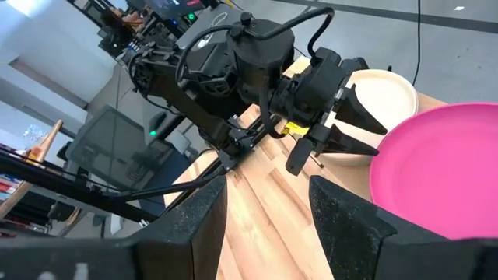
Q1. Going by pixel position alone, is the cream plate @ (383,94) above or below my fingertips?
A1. above

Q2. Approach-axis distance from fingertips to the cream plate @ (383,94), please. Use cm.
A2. 36.4 centimeters

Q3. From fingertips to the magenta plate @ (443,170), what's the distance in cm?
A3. 31.5 centimeters

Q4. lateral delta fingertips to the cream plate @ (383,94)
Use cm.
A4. 23.7 centimeters to the right

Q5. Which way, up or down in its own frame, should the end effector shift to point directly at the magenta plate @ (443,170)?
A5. down

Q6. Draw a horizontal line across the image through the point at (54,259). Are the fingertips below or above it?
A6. above

